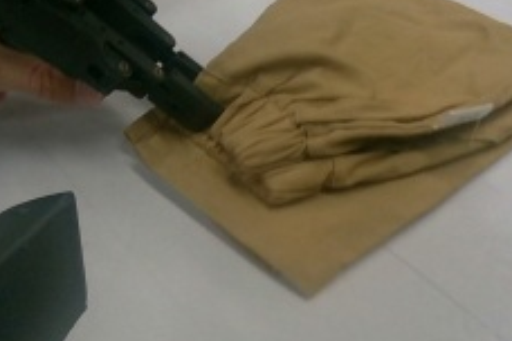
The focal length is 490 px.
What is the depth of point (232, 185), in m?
0.258
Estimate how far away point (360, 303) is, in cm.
22.1
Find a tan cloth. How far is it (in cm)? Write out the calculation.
Location: (380, 86)
Opposite edges: (272, 7), (442, 198)
Apparent size = sqrt((442 - 272)^2 + (198 - 7)^2) = 256 px
Physical size ≈ 14.9 cm
Distance from the camera = focal length * physical size / apparent size = 490 * 14.9 / 256 = 28.5 cm
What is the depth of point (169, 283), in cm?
23.3
